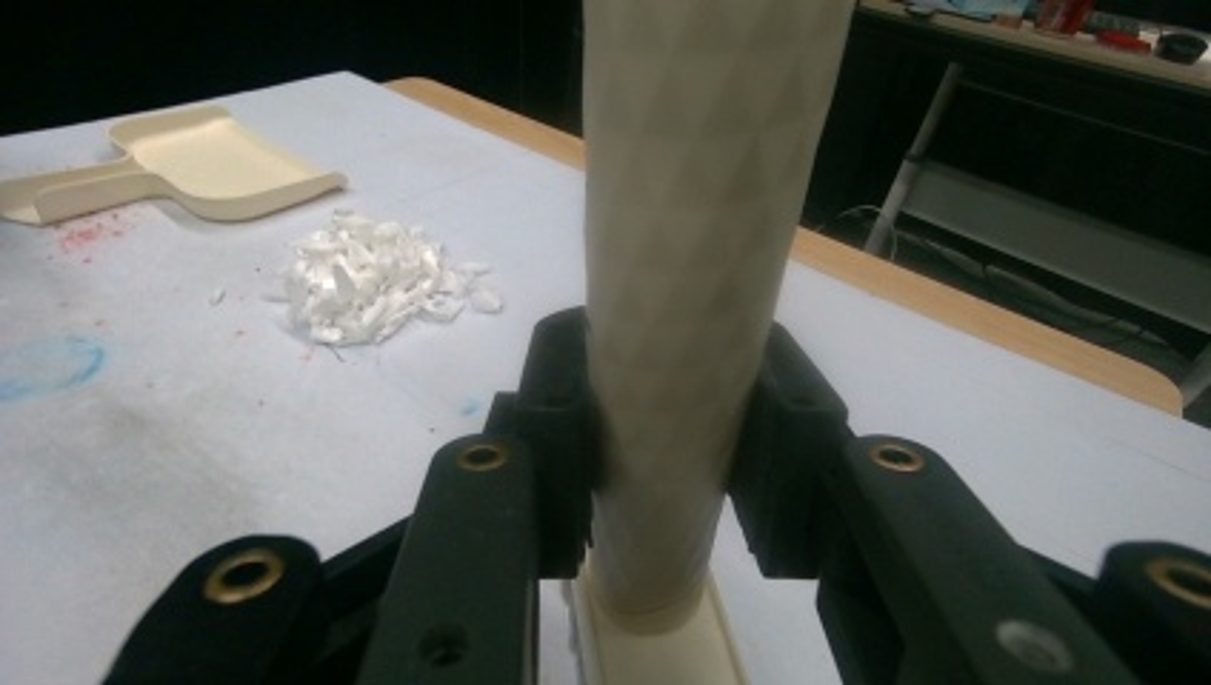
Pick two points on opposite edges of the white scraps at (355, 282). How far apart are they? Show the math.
Actual size ~ 10.1 cm
Edge pixels: (290, 266), (461, 309)
Apparent size = sqrt((461 - 290)**2 + (309 - 266)**2) = 176 px
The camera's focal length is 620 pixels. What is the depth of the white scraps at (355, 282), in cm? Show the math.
Depth = focal length * actual size / apparent size = 620 * 10.1 / 176 = 35.6 cm
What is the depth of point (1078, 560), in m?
0.282
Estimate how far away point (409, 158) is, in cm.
52.7
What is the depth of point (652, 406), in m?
0.081
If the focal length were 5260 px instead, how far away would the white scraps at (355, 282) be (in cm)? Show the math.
Depth = focal length * actual size / apparent size = 5260 * 10.1 / 176 = 301.9 cm
